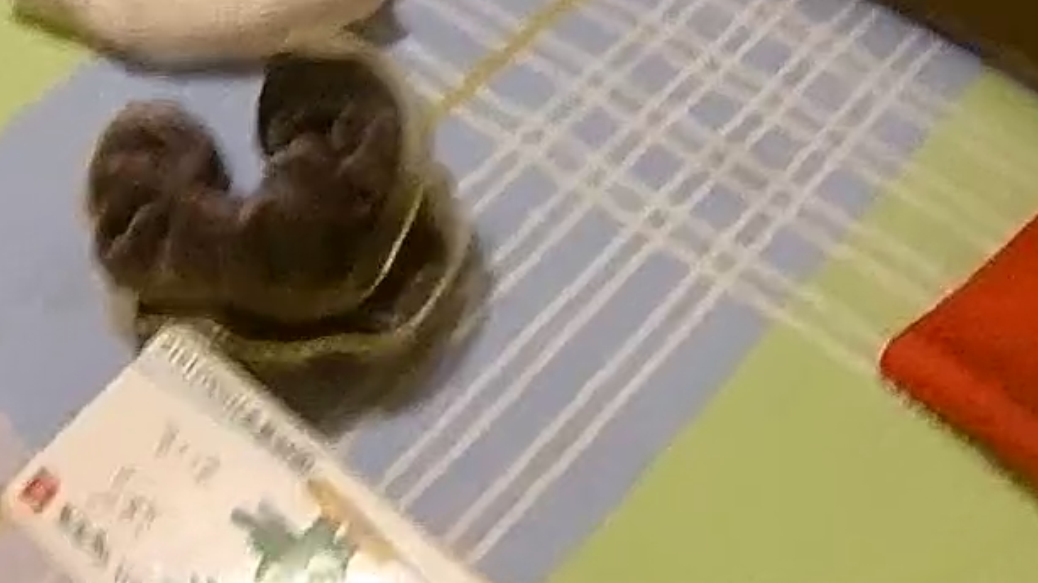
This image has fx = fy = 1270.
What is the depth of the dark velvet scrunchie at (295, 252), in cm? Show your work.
Actual size ≈ 5.4 cm
Edge pixels: (87, 189), (420, 189)
Size in pixels = 420 - 87 = 333 px
Distance from the camera = focal length × actual size / size in pixels = 1270 × 5.4 / 333 = 20.6 cm
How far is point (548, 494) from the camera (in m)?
0.197
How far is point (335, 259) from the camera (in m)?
0.192
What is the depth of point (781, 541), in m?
0.188
